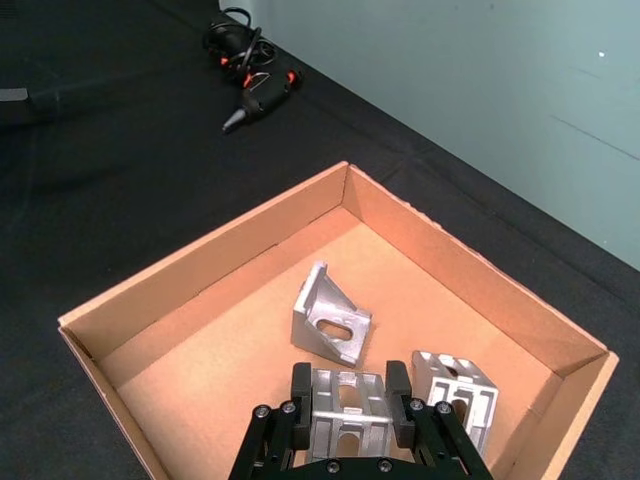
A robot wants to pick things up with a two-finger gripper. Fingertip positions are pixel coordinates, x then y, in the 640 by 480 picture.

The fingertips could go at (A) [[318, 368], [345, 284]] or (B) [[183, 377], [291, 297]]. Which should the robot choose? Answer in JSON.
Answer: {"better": "A", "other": "finger_hits_object"}

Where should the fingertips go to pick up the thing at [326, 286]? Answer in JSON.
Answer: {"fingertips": [[293, 372], [342, 273]]}

